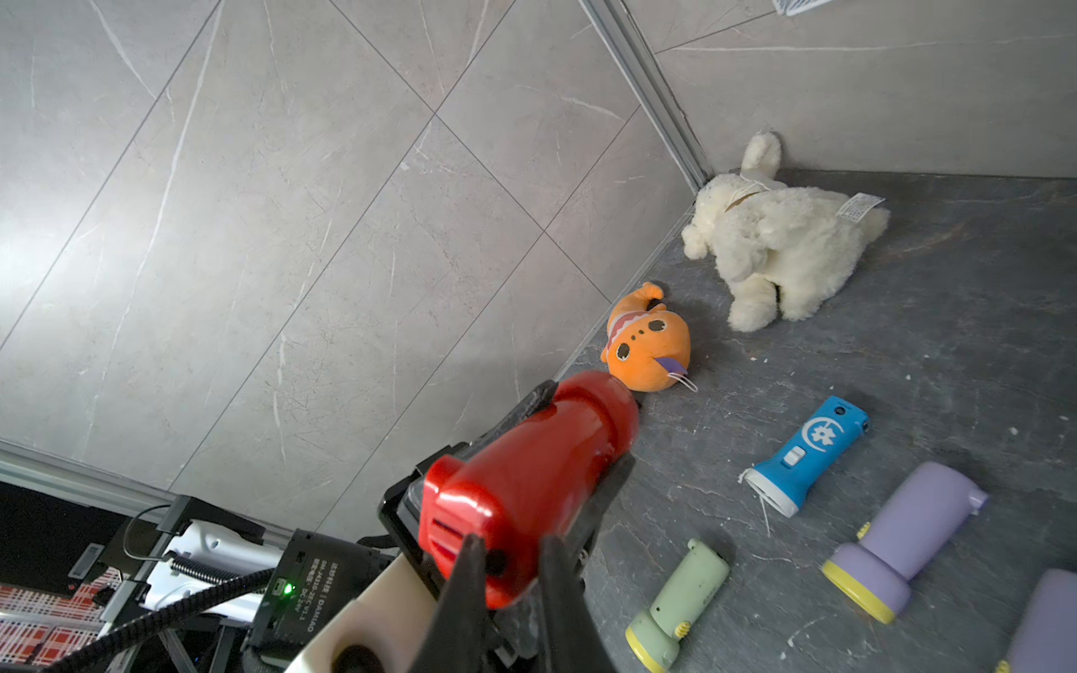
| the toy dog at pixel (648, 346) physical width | 11.1 cm |
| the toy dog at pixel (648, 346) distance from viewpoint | 49.3 cm |
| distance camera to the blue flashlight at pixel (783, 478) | 35.3 cm |
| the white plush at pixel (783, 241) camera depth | 41.3 cm |
